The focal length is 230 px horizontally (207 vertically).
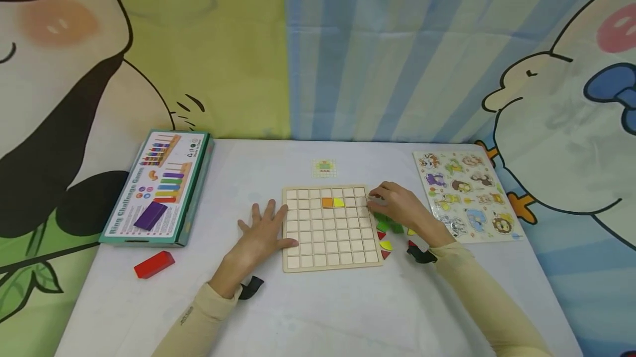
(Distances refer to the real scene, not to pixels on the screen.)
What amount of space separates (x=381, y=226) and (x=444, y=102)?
38.6cm

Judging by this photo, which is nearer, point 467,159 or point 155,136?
point 155,136

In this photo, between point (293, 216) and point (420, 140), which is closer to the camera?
point (293, 216)

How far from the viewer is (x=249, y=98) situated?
547 millimetres

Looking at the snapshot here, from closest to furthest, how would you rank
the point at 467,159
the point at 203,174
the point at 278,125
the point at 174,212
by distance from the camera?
the point at 174,212
the point at 203,174
the point at 278,125
the point at 467,159

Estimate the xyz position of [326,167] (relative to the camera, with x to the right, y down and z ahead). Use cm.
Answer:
(1.7, -3.6, 63.3)

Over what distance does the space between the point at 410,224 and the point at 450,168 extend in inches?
12.71

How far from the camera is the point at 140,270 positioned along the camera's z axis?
0.453 m

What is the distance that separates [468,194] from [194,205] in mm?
703

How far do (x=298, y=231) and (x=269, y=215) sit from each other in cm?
8.3

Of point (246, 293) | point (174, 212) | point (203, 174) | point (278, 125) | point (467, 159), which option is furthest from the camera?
point (467, 159)

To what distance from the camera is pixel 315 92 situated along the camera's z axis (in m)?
0.529

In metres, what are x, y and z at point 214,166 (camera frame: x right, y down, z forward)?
(-0.272, -0.036, 0.601)

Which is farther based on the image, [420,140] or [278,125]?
[420,140]

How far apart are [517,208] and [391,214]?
1.368ft

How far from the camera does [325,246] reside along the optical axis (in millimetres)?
529

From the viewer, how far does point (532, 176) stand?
612mm

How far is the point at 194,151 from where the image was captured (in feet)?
1.847

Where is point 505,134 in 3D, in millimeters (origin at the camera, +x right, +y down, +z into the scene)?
(531, -141, 668)

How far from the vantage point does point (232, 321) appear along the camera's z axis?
1.473ft

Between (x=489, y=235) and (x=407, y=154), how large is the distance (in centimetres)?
30.9

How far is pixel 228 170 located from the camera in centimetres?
60.2

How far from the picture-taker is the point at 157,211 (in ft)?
1.540
